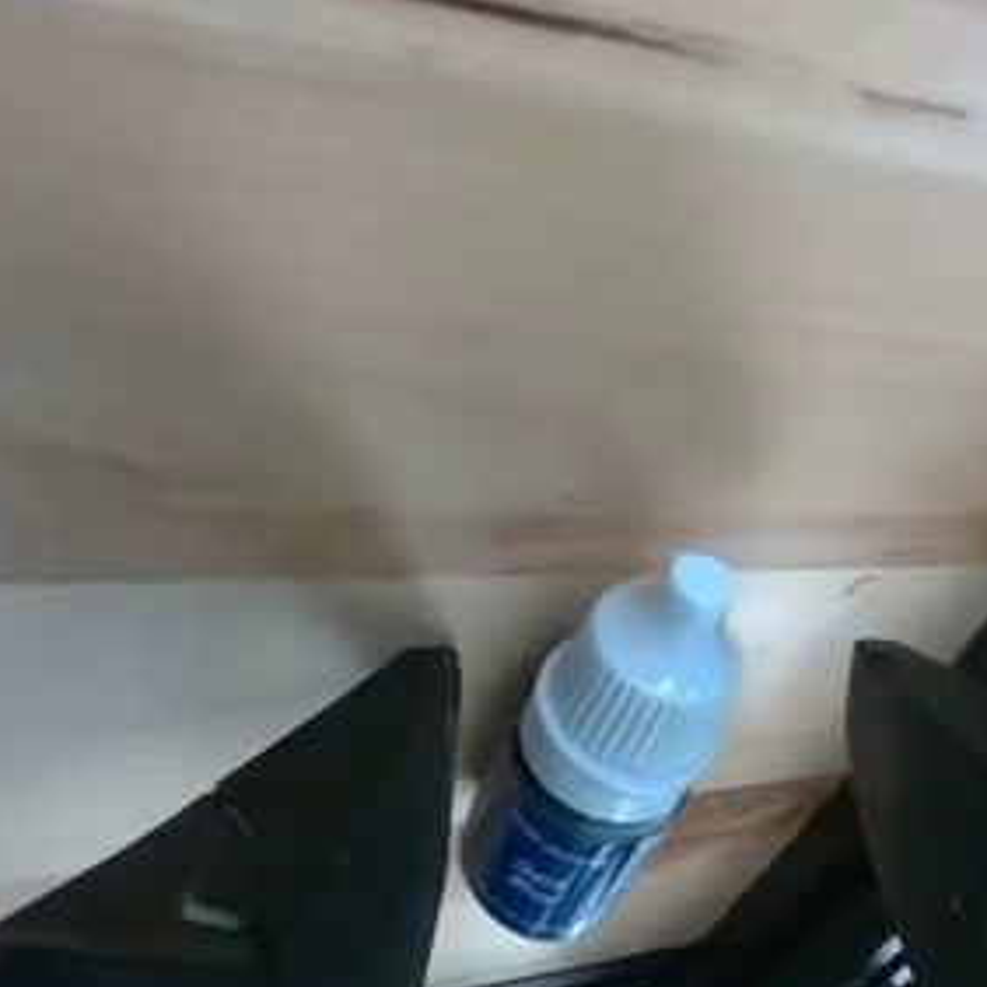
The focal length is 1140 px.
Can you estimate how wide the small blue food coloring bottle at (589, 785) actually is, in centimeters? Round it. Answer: 2
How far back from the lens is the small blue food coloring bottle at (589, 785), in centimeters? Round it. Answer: 11
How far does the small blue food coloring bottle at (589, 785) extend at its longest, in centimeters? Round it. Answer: 4
